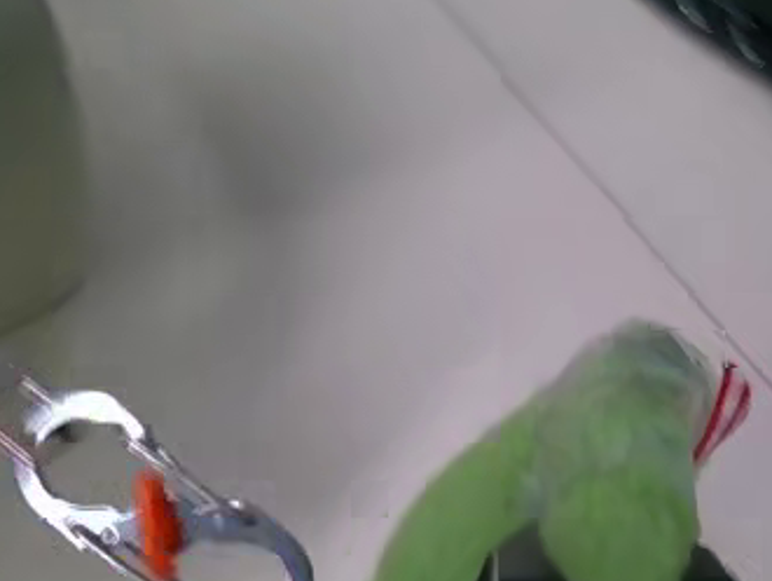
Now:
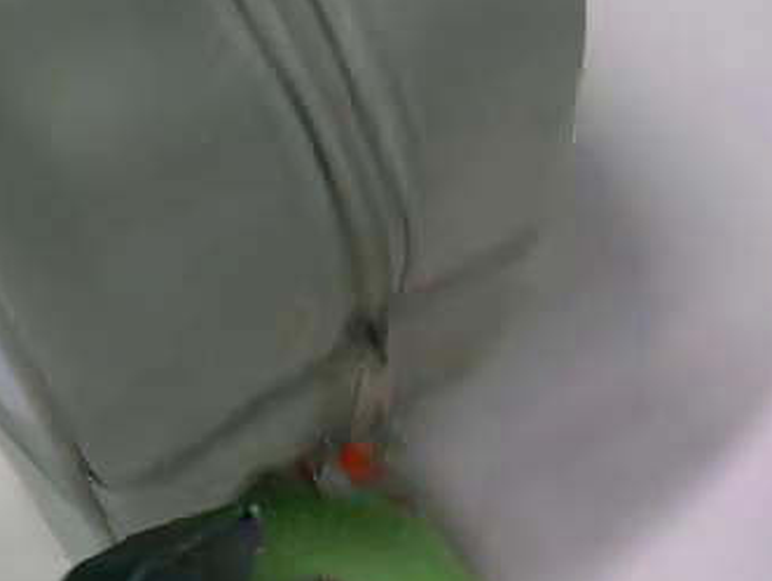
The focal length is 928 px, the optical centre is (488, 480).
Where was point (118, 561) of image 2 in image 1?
on the gripper
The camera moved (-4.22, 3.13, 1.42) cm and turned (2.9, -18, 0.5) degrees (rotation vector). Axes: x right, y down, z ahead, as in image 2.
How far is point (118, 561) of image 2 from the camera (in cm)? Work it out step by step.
Match in image 1: it moves with the camera, so can't triangulate
Depth ≈ 7.7 cm
